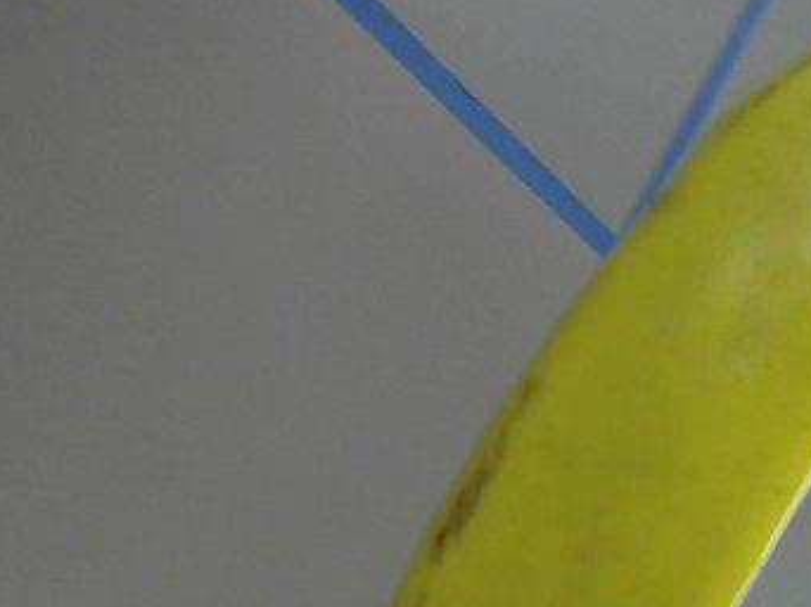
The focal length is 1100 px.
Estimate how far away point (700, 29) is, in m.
0.42
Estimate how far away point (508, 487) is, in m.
0.11
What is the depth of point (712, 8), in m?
0.42
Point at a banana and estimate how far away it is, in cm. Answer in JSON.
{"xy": [615, 513], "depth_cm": 10.8}
